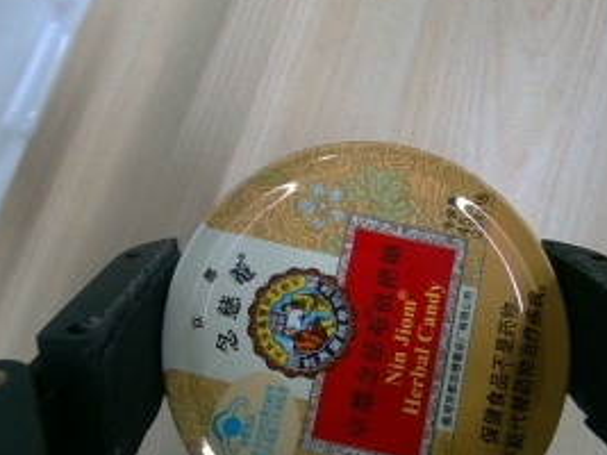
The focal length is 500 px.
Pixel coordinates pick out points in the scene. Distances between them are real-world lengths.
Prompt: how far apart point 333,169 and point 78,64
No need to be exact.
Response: About 10 cm.

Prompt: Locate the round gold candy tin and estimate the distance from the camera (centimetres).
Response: 367,331, 8 cm

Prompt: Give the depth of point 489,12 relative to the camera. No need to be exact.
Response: About 15 cm.

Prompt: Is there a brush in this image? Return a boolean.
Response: False

